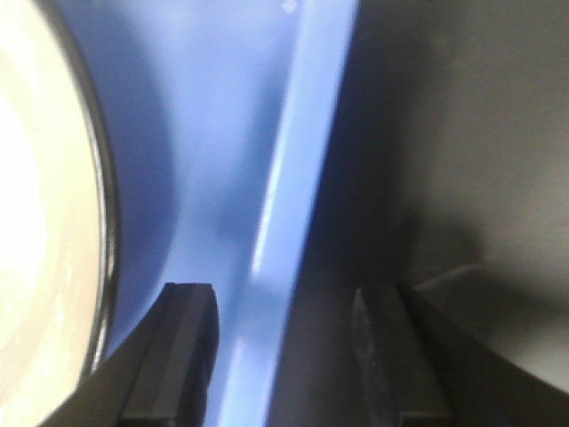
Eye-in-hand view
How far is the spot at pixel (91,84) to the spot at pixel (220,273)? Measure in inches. Looks like 3 inches.
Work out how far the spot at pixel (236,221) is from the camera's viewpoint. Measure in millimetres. Roughly 153 millimetres.
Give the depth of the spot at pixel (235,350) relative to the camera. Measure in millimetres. Estimated at 135 millimetres.
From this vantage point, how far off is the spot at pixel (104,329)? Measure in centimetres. Close to 12 centimetres.
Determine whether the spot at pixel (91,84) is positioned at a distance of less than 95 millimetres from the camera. No
